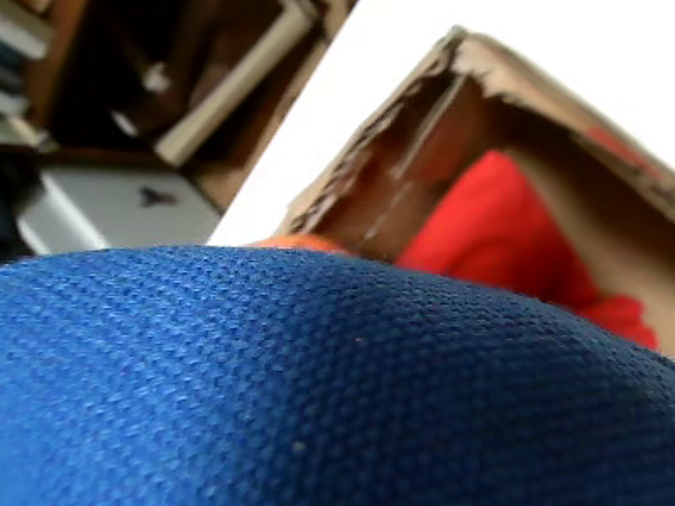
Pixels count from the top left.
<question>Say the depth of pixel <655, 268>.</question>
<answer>153mm</answer>
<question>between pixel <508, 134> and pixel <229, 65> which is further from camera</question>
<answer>pixel <229, 65></answer>
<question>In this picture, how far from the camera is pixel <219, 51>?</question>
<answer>698mm</answer>
